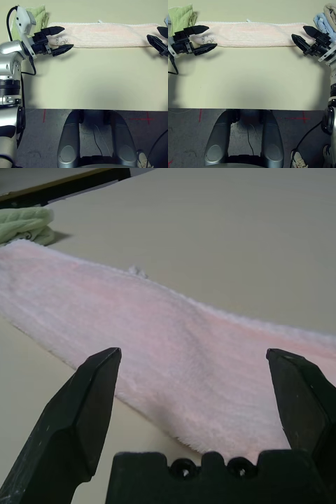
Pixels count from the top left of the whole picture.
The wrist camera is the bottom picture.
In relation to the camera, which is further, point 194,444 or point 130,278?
point 130,278

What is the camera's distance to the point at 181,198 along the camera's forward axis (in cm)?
59.9

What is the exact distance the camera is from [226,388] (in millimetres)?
181

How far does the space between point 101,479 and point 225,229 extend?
0.380 meters

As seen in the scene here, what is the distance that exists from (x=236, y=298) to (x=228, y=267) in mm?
71

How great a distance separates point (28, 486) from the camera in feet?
0.208

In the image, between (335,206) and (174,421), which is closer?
(174,421)

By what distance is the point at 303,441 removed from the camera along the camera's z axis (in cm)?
9.1

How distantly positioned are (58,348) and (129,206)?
472 mm

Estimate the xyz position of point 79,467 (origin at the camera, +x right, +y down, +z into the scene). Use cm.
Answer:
(-2.8, 4.2, 8.6)

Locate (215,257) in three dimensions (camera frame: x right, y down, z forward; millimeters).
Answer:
(60, -98, 342)

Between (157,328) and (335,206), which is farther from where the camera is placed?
(335,206)

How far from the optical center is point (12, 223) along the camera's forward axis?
1.386ft

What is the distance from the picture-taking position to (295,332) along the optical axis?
8.47 inches

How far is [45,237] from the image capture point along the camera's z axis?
461mm

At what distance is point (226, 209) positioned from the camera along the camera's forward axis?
493mm

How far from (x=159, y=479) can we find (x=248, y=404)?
0.119 m

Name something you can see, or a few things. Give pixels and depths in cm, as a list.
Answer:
- towel [175,350]: 19.9 cm
